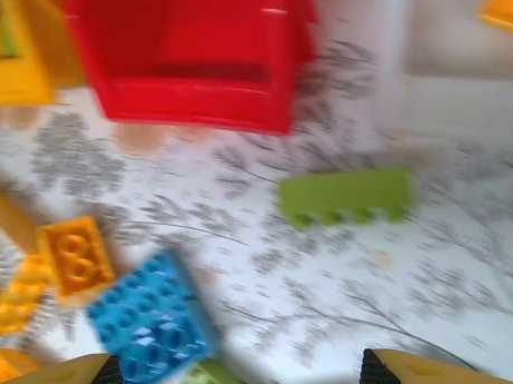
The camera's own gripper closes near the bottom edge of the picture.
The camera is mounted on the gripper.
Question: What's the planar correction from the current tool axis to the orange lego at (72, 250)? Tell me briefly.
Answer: You'd move 0.100 m left and 0.066 m down.

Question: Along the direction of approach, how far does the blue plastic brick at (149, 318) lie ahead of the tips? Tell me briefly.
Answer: Something like 0.126 m.

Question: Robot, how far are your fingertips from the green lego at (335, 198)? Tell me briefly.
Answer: My estimate: 0.131 m.

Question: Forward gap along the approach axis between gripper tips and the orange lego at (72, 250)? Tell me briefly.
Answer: Approximately 0.162 m.

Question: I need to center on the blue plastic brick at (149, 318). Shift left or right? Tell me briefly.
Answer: Left.

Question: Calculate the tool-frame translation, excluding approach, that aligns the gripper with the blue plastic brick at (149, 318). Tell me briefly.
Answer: Shift 0.049 m left and 0.089 m down.

